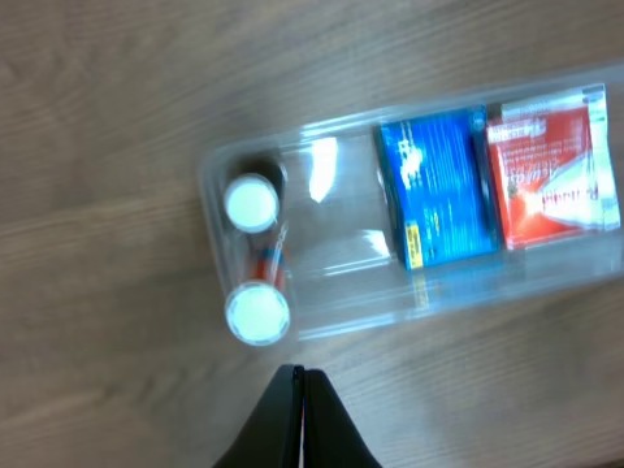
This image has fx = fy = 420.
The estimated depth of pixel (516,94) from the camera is 14.0 in.
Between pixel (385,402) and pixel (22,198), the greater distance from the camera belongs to pixel (385,402).
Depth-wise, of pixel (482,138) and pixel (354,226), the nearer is pixel (482,138).
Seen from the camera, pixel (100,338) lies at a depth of 14.5 in.
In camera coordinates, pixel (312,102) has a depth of 13.6 in.
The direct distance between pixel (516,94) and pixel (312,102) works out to 6.7 in.
